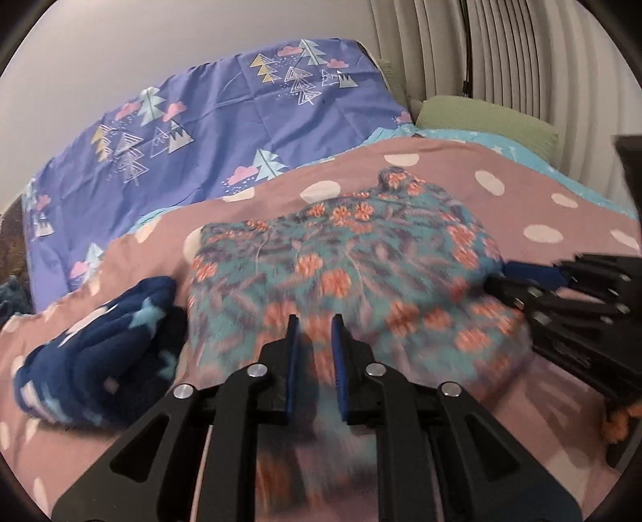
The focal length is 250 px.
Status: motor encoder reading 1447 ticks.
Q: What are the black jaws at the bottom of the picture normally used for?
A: Gripping and picking things up
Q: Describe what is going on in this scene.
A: Black gripper jaws reach over a pile of patterned fabrics, including a pink spotted sheet and a floral cloth. A bundled navy item lies to the left, and another black gripper comes in from the right. Pale curtains hang in the background.
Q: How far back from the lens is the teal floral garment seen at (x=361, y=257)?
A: 14.9 cm
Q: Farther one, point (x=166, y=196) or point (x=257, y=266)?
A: Point (x=166, y=196)
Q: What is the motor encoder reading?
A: The motor encoder reading is 1447 ticks.
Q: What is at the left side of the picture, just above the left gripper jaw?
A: It is a bundled piece of navy blue fabric with lighter patterned patches.
